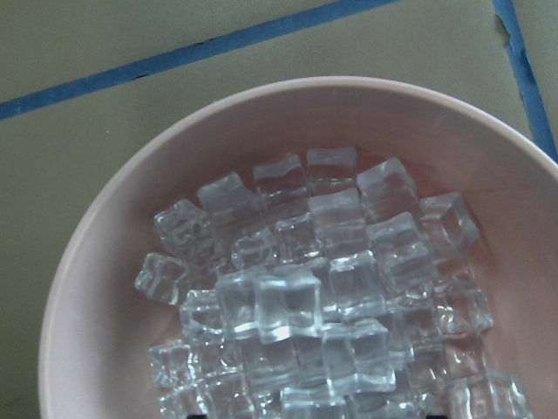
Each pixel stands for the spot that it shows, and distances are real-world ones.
Quick check: how far is the spot at pixel (211,41) from the spot at pixel (132,319)? Reply in plain English. Answer: distance from the spot at pixel (211,41) to the spot at pixel (132,319) is roughly 16.1 cm
Quick check: how far is the spot at pixel (166,310) from the spot at pixel (256,373)? Reply in plain English. Answer: distance from the spot at pixel (166,310) to the spot at pixel (256,373) is roughly 5.2 cm
Quick check: how far is the spot at pixel (254,397) from the spot at pixel (264,115)? Reply in plain English. Answer: distance from the spot at pixel (254,397) to the spot at pixel (264,115) is roughly 12.4 cm
Along the viewing direction, how far away is the spot at pixel (254,397)? Reply in plain English. Answer: The spot at pixel (254,397) is at a depth of 18.2 cm.
I need to know: is the spot at pixel (256,373) nearer the camera than the spot at pixel (543,74) is? Return a boolean. Answer: True
